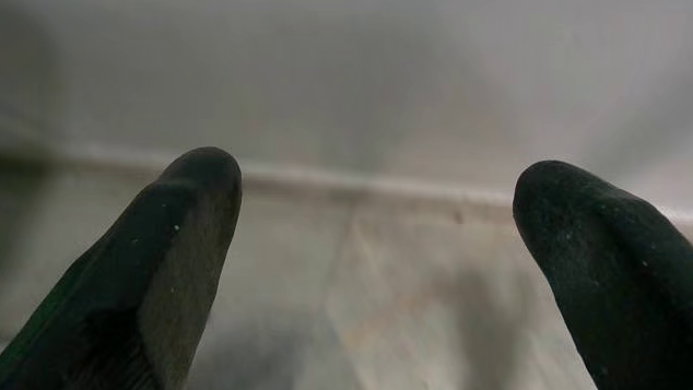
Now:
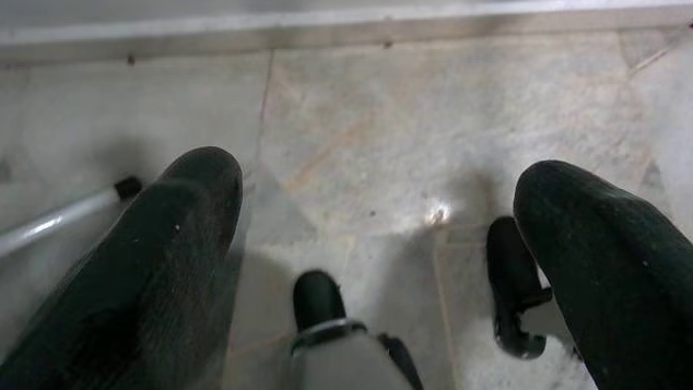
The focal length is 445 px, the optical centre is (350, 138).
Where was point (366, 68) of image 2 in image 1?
[436, 239]
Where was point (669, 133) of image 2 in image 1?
out of view
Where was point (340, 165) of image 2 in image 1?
[400, 331]
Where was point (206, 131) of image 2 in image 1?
[280, 272]
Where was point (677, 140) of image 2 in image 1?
out of view
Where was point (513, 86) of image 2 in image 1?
hidden
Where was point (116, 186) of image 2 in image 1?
hidden
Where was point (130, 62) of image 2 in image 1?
hidden
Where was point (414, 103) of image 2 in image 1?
[479, 281]
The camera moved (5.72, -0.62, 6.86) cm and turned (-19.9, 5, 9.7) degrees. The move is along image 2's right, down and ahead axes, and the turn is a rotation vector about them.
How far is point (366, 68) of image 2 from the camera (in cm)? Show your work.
In image 1: (436, 239)
Lens distortion: small
With the camera's turn undone = (436, 239) rotated by (19.9, -5, -9.7) degrees = (398, 71)
Disparity in x = 398 − 366 = 32 px
Pixels from centre = 398 − 350 = 48 px
Depth = (focal length × move right − pixels from centre × move ahead) ÷ disparity = (445 × 5.72 − 48 × 6.86) ÷ 32 = (2545.4 − 329.28) ÷ 32 = 2216.12 ÷ 32 = 69.3 cm
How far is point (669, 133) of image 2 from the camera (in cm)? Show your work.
In image 1: out of view, so can't triangulate
Depth by eye ≈ 70.1 cm
